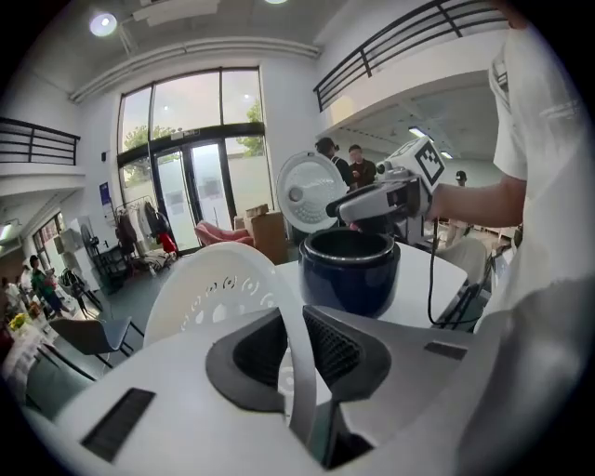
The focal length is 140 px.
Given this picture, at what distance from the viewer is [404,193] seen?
15.3 centimetres

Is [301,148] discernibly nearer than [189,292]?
No

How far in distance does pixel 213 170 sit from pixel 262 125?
1.503 m

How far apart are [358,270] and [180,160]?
3.637 metres

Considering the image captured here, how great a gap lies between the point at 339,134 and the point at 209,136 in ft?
10.284

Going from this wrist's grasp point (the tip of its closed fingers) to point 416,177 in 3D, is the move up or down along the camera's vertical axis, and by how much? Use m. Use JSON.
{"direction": "up", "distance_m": 0.135}

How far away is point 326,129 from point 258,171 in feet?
5.757

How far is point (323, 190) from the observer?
0.469 m

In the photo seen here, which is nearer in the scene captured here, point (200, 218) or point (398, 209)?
point (398, 209)

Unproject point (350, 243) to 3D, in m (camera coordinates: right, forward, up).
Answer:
(0.195, 0.461, -0.016)

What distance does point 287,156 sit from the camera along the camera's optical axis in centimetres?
286.8

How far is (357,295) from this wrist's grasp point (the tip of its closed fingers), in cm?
21.4

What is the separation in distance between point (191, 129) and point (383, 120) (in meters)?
4.157

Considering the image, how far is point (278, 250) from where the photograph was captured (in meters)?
2.295

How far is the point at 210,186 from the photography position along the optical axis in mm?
2689

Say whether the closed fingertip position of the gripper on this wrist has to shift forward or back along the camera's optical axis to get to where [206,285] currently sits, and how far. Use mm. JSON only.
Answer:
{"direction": "forward", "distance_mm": 26}

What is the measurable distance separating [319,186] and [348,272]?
315 mm

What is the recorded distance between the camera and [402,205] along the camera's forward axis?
16.2 cm

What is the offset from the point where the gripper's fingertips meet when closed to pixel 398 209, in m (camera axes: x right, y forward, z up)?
(0.150, 0.070, 0.097)

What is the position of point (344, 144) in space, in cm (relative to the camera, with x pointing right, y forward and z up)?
(136.9, 321.6, 251.5)

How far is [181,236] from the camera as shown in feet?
8.954

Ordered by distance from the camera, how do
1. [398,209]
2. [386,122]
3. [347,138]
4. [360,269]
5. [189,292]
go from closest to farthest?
[189,292]
[398,209]
[360,269]
[386,122]
[347,138]

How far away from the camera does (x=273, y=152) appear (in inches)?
108.38

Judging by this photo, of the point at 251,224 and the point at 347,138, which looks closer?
the point at 251,224

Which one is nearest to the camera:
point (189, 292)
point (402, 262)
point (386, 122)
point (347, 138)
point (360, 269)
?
point (189, 292)

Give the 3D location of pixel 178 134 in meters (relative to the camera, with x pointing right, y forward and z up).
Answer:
(-2.383, 2.030, 2.184)

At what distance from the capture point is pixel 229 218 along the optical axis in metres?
3.033
